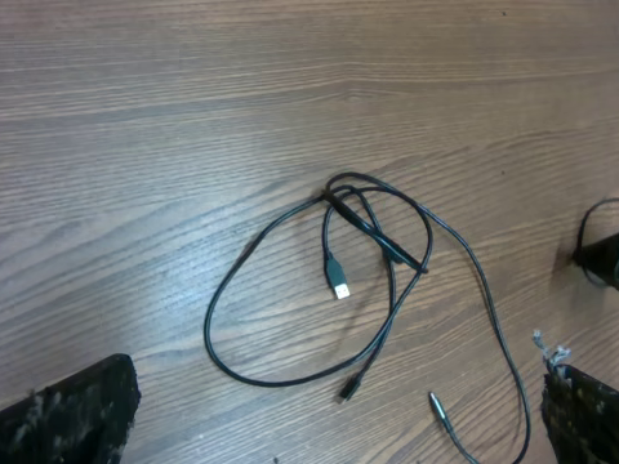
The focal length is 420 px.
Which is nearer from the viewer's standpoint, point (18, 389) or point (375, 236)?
point (18, 389)

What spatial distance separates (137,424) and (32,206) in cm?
19.5

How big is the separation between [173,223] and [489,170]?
0.399 meters

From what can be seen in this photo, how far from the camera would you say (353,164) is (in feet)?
1.535

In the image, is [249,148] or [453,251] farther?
[453,251]

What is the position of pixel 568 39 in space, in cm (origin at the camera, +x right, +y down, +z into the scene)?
(43.1, -32.2, 65.9)

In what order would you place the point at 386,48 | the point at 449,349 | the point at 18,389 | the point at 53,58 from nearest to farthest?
the point at 18,389 < the point at 53,58 < the point at 449,349 < the point at 386,48

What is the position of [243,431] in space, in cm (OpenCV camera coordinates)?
(-5.8, 17.7, 37.7)

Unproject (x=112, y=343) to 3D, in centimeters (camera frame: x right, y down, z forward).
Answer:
(-16.0, 9.1, 35.6)

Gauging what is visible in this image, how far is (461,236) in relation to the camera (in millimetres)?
502

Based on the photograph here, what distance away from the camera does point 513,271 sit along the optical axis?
522mm

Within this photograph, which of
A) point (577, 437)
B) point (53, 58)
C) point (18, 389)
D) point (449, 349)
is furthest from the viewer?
point (449, 349)

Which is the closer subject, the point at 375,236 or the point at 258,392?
the point at 258,392

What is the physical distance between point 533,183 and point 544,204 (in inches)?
1.35

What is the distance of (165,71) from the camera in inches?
16.29

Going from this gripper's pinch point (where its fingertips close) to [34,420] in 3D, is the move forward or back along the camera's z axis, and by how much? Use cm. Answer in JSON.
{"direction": "back", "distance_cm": 2.6}

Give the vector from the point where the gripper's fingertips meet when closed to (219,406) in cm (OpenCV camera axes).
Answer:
(-8.5, 12.0, 27.9)

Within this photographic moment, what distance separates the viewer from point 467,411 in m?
0.459

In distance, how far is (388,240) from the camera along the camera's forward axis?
18.05 inches

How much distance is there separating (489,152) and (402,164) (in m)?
0.144

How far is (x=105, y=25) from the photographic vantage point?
40.3cm

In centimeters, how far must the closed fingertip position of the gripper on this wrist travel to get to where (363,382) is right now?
35.3

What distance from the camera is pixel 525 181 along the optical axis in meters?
0.560

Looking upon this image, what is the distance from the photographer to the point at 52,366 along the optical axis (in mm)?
339

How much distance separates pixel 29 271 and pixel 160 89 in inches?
7.65

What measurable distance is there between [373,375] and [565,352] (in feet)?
0.959

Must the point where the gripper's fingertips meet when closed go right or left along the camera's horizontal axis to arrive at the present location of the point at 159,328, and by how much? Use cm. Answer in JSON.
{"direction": "left", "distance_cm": 13.5}
